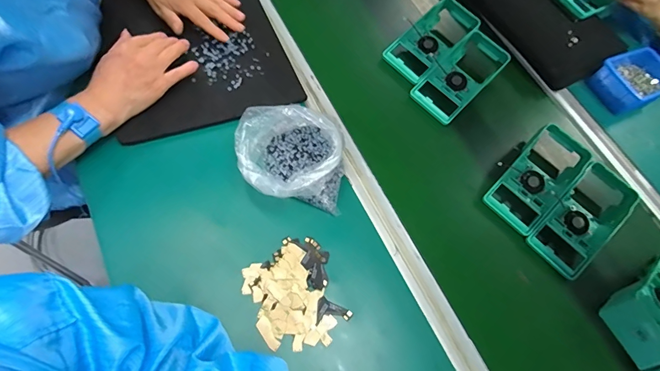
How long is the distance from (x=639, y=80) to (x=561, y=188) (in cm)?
37.0

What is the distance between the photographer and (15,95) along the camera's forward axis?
40.0 centimetres

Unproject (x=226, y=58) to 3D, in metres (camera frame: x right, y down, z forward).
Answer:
(-0.150, -0.185, 0.532)

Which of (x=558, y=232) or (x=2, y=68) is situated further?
(x=558, y=232)

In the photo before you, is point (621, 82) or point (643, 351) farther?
point (621, 82)

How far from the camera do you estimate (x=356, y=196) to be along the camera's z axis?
0.495 metres

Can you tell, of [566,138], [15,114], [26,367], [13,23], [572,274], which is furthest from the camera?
[566,138]

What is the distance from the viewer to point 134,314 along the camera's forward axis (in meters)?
0.311

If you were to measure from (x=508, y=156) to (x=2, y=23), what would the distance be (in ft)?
2.022

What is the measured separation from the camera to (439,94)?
601 millimetres

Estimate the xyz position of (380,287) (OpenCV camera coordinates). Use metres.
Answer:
(0.062, 0.124, 0.445)

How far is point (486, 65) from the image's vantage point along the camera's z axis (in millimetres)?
650

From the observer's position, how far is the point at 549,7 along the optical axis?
29.35 inches

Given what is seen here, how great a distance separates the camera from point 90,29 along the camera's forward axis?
415 millimetres

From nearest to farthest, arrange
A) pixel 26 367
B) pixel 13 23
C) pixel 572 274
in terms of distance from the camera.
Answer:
pixel 26 367 → pixel 13 23 → pixel 572 274

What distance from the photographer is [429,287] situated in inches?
18.11

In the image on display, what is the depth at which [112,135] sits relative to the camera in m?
0.444

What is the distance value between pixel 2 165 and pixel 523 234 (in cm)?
60.7

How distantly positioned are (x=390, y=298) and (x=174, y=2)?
0.496m

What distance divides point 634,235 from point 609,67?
30.7 cm

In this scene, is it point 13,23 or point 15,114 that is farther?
point 15,114

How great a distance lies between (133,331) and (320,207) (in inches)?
9.40

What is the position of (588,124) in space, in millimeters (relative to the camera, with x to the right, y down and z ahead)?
(462, -110, 654)
